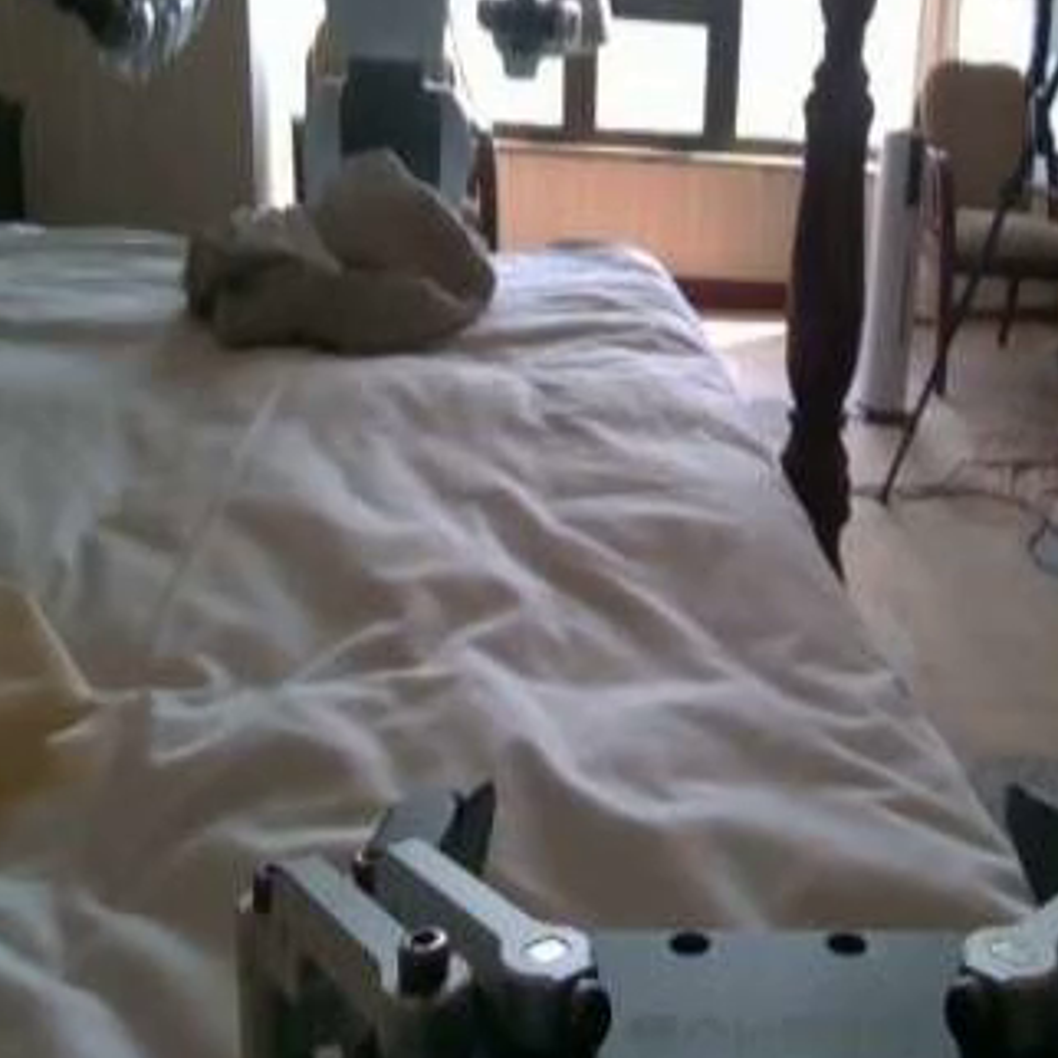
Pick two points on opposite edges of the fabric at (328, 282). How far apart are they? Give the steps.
Actual size ≈ 28.7 cm
Opposite edges: (219, 336), (455, 221)
Size in pixels = √((455 - 219)² + (336 - 221)²) = 263 px
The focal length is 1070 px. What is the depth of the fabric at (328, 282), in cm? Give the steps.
Distance from the camera = focal length · actual size / size in pixels = 1070 · 28.7 / 263 = 116.8 cm
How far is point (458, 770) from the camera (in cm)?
47.8
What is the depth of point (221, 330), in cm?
114.5
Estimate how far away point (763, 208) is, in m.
4.531
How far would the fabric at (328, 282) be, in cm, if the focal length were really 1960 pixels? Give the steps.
Distance from the camera = focal length · actual size / size in pixels = 1960 · 28.7 / 263 = 213.9 cm
